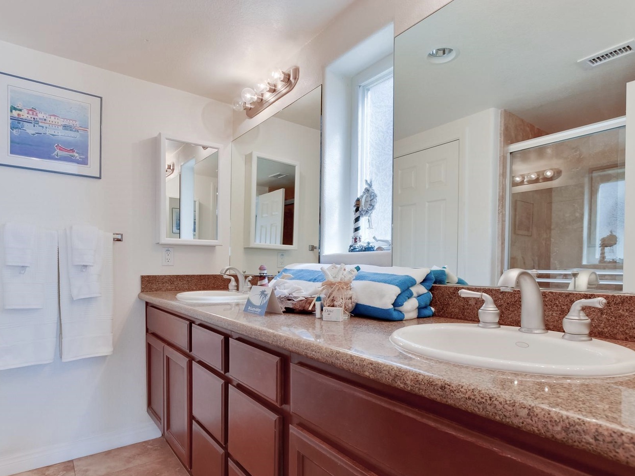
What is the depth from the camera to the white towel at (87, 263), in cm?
195.2
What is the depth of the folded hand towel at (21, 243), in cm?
179.3
